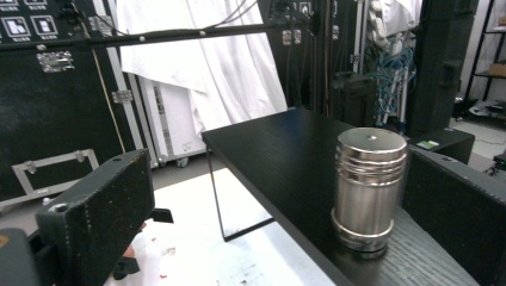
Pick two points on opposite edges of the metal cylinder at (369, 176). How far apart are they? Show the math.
Real size ≈ 8.5 cm
Edge pixels: (365, 252), (373, 128)
Size in pixels = √((373 - 365)² + (252 - 128)²) = 124 px
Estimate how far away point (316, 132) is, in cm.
38.0
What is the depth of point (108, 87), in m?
1.675
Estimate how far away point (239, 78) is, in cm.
198.2
